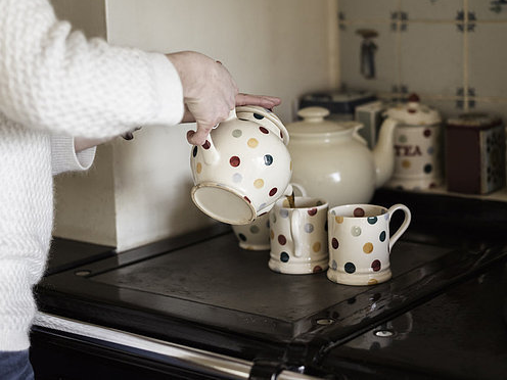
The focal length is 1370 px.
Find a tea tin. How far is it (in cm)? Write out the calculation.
Pixel: (416, 145)
Edge pixels: (414, 94), (417, 189)
Span in the image = √((417 − 414)² + (189 − 94)²) = 95 px
Physical span ≈ 16.2 cm
Depth = focal length × physical span ÷ span in the image = 1370 × 16.2 ÷ 95 = 233.6 cm
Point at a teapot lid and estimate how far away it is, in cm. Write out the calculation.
Pixel: (318, 123)
Edge pixels: (288, 124), (358, 125)
Span in the image = √((358 − 288)² + (125 − 124)²) = 70 px
Physical span ≈ 11.2 cm
Depth = focal length × physical span ÷ span in the image = 1370 × 11.2 ÷ 70 = 219.2 cm
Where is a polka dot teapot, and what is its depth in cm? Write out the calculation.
Pixel: (242, 167)
Edge pixels: (217, 220), (269, 110)
Span in the image = √((269 − 217)² + (220 − 110)²) = 122 px
Physical span ≈ 17.1 cm
Depth = focal length × physical span ÷ span in the image = 1370 × 17.1 ÷ 122 = 192.0 cm
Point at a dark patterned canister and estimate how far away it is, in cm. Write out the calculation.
Pixel: (474, 153)
Edge pixels: (474, 113), (474, 193)
Span in the image = 193 − 113 = 80 px
Physical span ≈ 13.2 cm
Depth = focal length × physical span ÷ span in the image = 1370 × 13.2 ÷ 80 = 226.1 cm
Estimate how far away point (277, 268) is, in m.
2.029
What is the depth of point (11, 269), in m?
1.688
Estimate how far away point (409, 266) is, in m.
2.035
